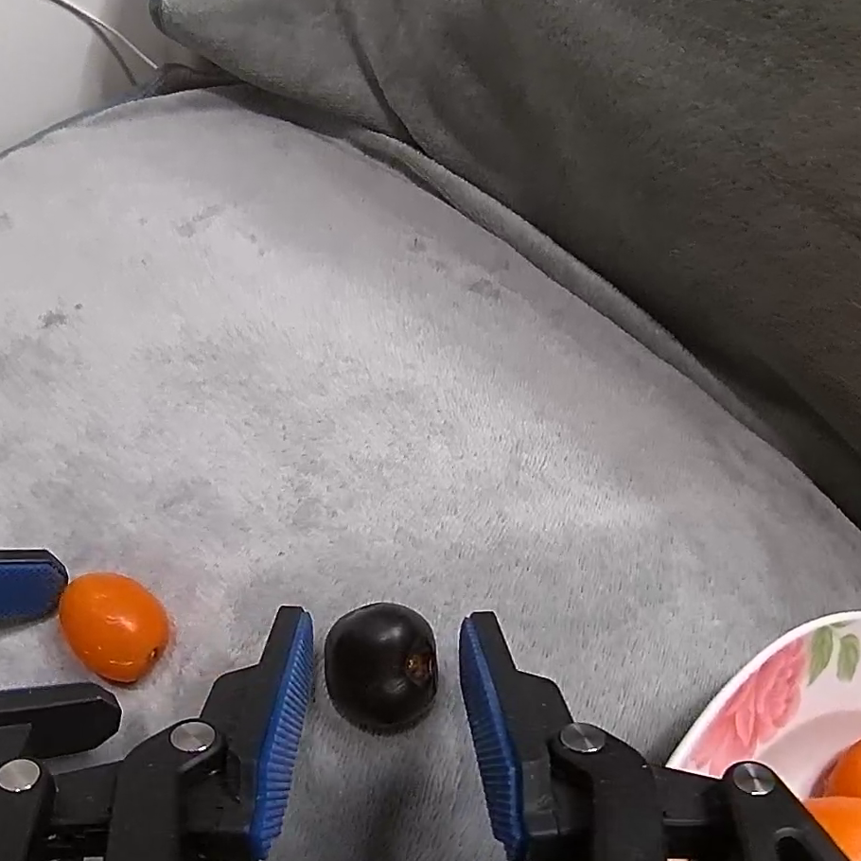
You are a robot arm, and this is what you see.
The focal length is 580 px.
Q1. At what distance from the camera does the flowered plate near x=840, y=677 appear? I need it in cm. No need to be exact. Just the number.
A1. 11

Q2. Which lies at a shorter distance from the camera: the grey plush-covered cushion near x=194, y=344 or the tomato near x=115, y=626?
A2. tomato

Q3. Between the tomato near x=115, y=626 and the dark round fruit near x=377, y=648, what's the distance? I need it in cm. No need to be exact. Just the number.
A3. 6

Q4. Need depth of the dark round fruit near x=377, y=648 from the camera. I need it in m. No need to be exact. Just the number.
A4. 0.12

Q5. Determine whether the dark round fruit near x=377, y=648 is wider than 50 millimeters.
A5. No

